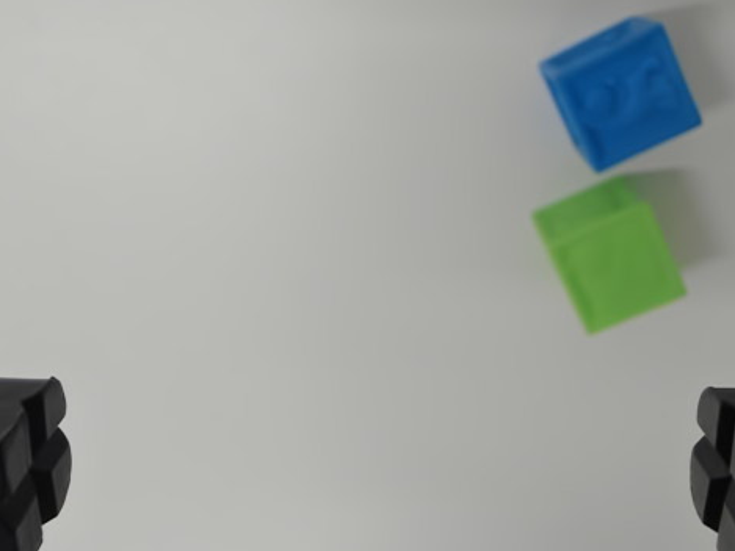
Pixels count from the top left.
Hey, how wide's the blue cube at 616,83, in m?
0.056
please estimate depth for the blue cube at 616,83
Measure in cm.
37.8
